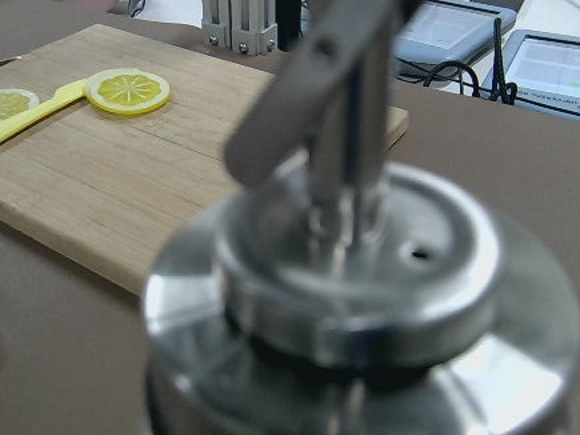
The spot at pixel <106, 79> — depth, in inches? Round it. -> Somewhere near 18 inches.
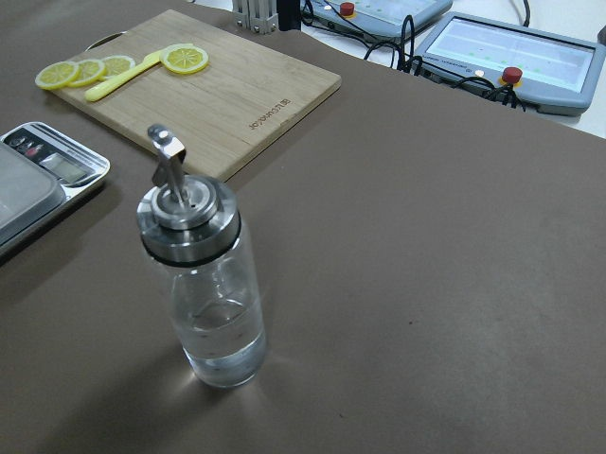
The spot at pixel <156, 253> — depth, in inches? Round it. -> Somewhere near 9 inches.
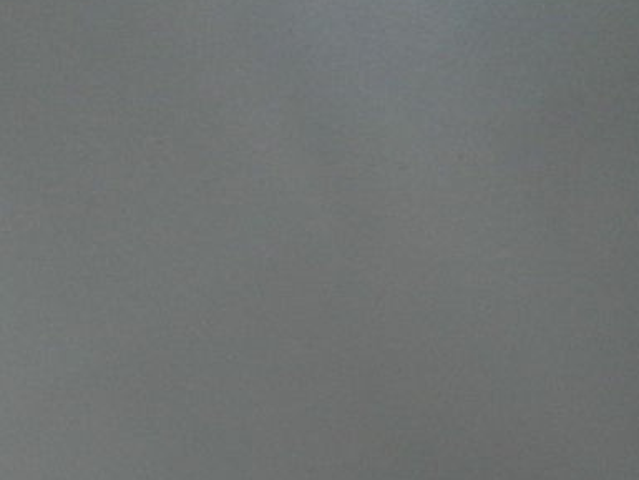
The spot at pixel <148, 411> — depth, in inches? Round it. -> Somewhere near 12 inches.
